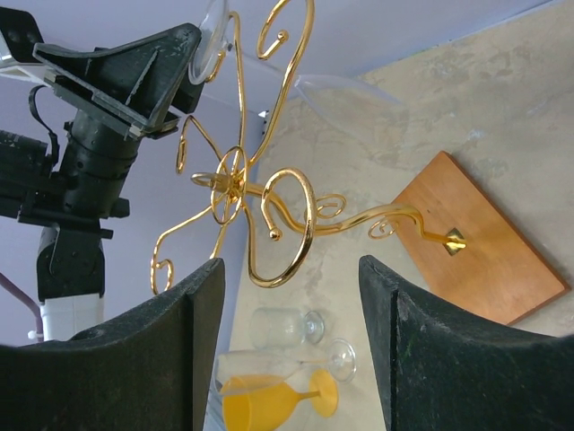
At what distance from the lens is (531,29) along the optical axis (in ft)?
1.322

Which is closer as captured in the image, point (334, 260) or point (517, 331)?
point (517, 331)

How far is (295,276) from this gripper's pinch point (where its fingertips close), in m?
0.564

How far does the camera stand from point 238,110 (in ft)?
3.056

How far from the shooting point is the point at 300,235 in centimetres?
71.1

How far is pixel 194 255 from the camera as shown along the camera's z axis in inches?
34.52

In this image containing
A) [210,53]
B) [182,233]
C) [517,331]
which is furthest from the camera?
[182,233]

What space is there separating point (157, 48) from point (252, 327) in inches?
17.65

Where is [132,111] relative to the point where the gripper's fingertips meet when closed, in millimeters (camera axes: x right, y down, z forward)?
(-121, -98, 116)

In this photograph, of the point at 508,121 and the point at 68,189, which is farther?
the point at 508,121

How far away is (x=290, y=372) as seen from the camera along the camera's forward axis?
0.530m

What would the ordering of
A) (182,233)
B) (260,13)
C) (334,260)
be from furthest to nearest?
(182,233), (334,260), (260,13)

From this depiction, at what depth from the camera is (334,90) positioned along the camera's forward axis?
686 mm

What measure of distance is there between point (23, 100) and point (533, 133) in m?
0.852

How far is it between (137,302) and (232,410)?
15.88 inches

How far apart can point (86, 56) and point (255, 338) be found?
453mm

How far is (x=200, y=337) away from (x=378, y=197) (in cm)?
48.1

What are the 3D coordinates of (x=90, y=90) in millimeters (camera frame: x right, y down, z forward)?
(-162, -104, 277)

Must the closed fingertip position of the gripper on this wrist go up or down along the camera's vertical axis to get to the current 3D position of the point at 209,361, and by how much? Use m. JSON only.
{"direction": "down", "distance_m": 0.032}

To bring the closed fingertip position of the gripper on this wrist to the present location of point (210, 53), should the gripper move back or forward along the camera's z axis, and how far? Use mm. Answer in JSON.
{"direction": "forward", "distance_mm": 112}

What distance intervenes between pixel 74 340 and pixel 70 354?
0.084ft

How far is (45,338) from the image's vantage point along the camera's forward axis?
0.346 metres

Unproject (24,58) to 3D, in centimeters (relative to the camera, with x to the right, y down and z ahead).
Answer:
(-21.8, -13.1, 28.2)

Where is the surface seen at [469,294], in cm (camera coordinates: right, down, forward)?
(20.1, 8.4, 39.7)

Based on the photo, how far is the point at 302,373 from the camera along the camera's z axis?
0.642 m

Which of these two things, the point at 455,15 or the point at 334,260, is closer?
the point at 455,15

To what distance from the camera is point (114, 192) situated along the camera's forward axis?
335mm
